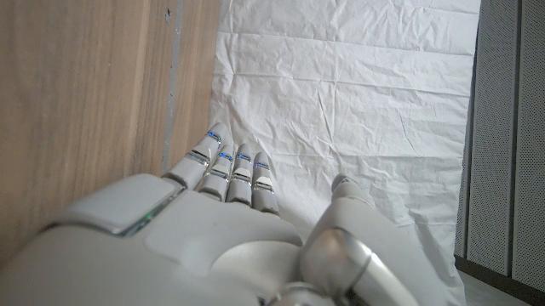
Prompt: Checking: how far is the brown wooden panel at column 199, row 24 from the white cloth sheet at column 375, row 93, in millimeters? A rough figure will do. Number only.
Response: 505

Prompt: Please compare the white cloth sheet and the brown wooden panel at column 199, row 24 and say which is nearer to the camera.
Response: brown wooden panel

